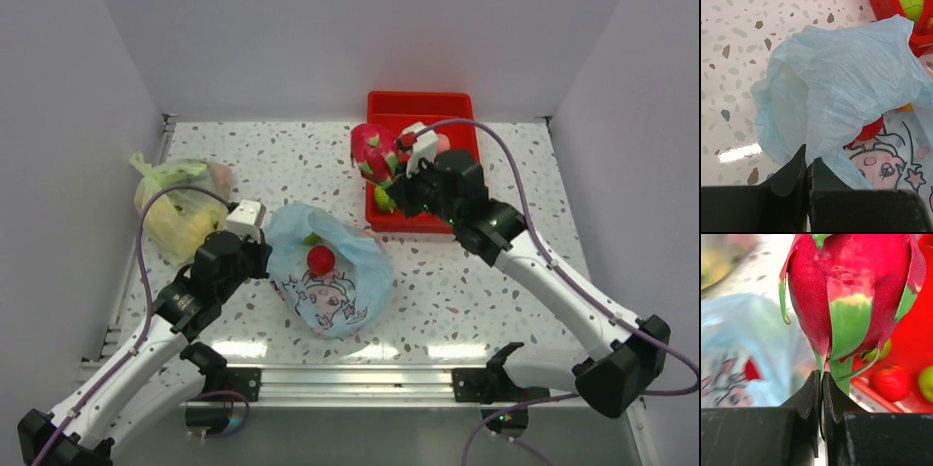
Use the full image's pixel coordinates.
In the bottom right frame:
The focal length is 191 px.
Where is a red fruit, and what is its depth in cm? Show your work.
Location: (891, 383)
Edge pixels: (887, 368), (897, 401)
Size in the image = sqrt((897 - 887)^2 + (401 - 368)^2) = 34 px
Real size: about 5.9 cm
Depth = focal length * real size / size in the image = 191 * 5.9 / 34 = 33.1 cm
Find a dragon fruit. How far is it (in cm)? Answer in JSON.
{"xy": [853, 292], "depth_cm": 9.4}
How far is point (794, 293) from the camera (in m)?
0.11
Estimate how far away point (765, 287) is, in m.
0.49
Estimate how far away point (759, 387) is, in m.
0.28
